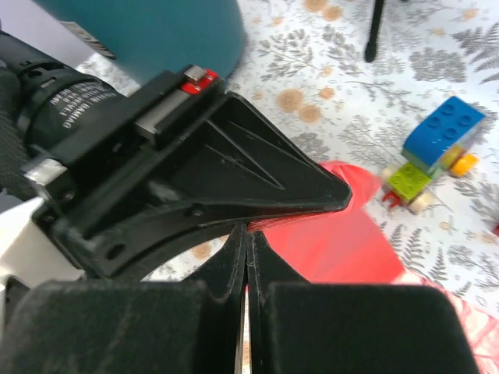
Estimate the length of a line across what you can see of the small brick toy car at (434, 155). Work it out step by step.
Real size ≈ 13.0 cm
Endpoints: (390, 200), (479, 112)
Size in pixels = √((479 − 390)² + (200 − 112)²) = 125 px
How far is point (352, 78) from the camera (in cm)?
43.7
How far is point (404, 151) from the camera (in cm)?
28.7
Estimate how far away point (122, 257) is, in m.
0.115
